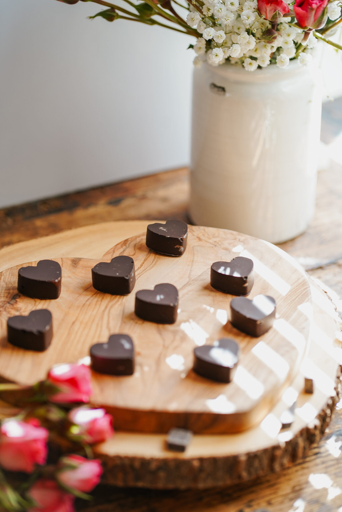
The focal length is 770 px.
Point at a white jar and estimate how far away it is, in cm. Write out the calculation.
Pixel: (255, 148)
Edge pixels: (253, 234), (258, 70)
Size in the image = √((258 - 253)² + (234 - 70)²) = 164 px
Real size ≈ 13.8 cm
Distance = focal length × real size / size in the image = 770 × 13.8 / 164 = 64.8 cm
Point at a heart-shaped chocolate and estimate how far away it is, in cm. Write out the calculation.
Pixel: (217, 360)
Edge pixels: (194, 370), (239, 350)
Size in the image = √((239 - 194)² + (370 - 350)²) = 49 px
Real size ≈ 3.1 cm
Distance = focal length × real size / size in the image = 770 × 3.1 / 49 = 48.7 cm
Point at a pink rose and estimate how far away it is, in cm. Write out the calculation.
Pixel: (92, 424)
Edge pixels: (70, 411), (112, 434)
Size in the image = √((112 - 70)² + (434 - 411)²) = 48 px
Real size ≈ 2.8 cm
Distance = focal length × real size / size in the image = 770 × 2.8 / 48 = 44.9 cm
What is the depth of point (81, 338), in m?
0.510
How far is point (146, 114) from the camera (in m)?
0.784
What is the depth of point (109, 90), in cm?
74.5
